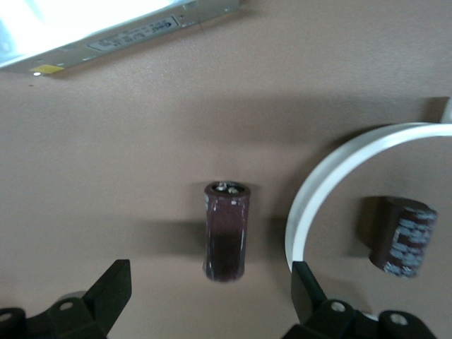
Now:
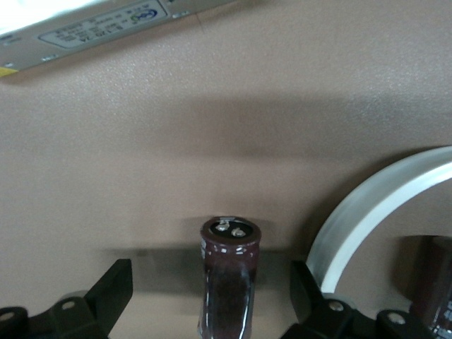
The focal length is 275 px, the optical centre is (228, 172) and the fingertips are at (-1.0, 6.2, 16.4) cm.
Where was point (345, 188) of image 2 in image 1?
[317, 157]
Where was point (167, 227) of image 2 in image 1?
[178, 191]
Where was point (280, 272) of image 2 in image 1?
[265, 227]
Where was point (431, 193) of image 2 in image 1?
[384, 160]
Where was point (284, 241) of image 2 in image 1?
[269, 201]
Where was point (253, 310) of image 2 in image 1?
[246, 256]
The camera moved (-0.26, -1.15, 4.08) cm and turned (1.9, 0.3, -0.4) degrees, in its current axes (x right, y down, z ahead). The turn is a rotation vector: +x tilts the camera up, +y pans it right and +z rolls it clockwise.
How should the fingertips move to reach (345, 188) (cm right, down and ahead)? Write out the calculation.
Same point in image 1: (317, 157)
Lens distortion: small
Without the rotation = (317, 157) rotated by (-1.9, -0.3, 0.4) degrees = (315, 167)
Shift in x = 315 - 345 = -30 px
Pixels from centre = 315 - 228 = 87 px
Depth = (focal length * move right - pixels from centre * move ahead) / shift = (275 * (-0.26) - 87 * 4.08) / (-30) = (-71.5 - 354.96) / (-30) = -426.46 / (-30) = 14.2 cm
Right of the camera = (x - centre x) * depth / focal length = (345 - 228) * 14.2 / 275 = 6.0 cm
Down from the camera = (y - centre y) * depth / focal length = (188 - 172) * 14.2 / 275 = 0.8 cm
From the fingertips = (right, down, depth) - fingertips = (6.0, 0.8, 14.2) - (-1.0, 6.2, 16.4) = (7.0, -5.4, -2.2) cm
Would the fingertips close on that exact spot? no
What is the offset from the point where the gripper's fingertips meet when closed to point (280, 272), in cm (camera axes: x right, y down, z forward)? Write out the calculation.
Same point in image 1: (265, 227)
Lens distortion: small
Without the rotation = (265, 227) rotated by (-1.9, -0.3, 0.4) degrees = (263, 237)
Shift in y = 237 - 272 = -35 px
Pixels from centre = 237 - 172 = 65 px
Depth = (focal length * move down - pixels from centre * move ahead) / shift = (275 * (-1.15) - 65 * 4.08) / (-35) = (-316.25 - 265.2) / (-35) = -581.45 / (-35) = 16.6 cm
Right of the camera = (x - centre x) * depth / focal length = (280 - 228) * 16.6 / 275 = 3.1 cm
Down from the camera = (y - centre y) * depth / focal length = (272 - 172) * 16.6 / 275 = 6.0 cm
From the fingertips = (right, down, depth) - fingertips = (3.1, 6.0, 16.6) - (-1.0, 6.2, 16.4) = (4.1, -0.2, 0.2) cm
Would the fingertips close on that exact spot? maybe
